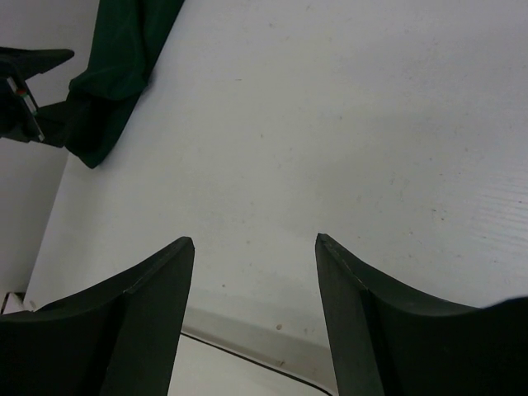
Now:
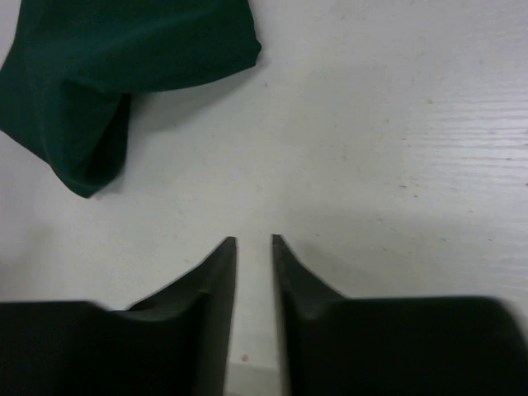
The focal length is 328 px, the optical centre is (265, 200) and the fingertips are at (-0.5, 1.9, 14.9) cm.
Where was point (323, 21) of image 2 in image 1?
[395, 78]
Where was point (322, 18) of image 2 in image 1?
[394, 76]
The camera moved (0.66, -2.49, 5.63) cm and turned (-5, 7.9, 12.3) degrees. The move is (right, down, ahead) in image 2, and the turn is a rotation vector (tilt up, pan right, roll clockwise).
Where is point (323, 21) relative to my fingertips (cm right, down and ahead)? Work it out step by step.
Match in image 1: (395, 78)
Lens distortion: small
Corrected for the turn = (395, 78) rotated by (5, -7.9, -12.3) degrees = (318, 29)
Disparity in y = 29 − 21 = 8 px, too small to triangulate
Depth by eye ≈ 18.4 cm
Right of the camera ≈ 3.3 cm
Down from the camera ≈ -10.2 cm
From the fingertips = (right, down, depth) − fingertips = (3.3, -10.2, 18.4) − (-0.5, 1.9, 14.9) = (3.8, -12.1, 3.5) cm
Is that point where the fingertips would close? no
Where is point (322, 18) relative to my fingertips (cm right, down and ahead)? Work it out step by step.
Match in image 1: (394, 76)
Lens distortion: small
Corrected for the turn = (394, 76) rotated by (5, -7.9, -12.3) degrees = (317, 27)
Disparity in y = 27 − 18 = 9 px, too small to triangulate
Depth by eye ≈ 18.4 cm
Right of the camera = (x − centre x) × depth ÷ focal length = (322 − 265) × 18.4 ÷ 328 = 3.2 cm
Down from the camera = (y − centre y) × depth ÷ focal length = (18 − 200) × 18.4 ÷ 328 = -10.2 cm
From the fingertips = (right, down, depth) − fingertips = (3.2, -10.2, 18.4) − (-0.5, 1.9, 14.9) = (3.7, -12.1, 3.5) cm
Is that point where the fingertips would close? no
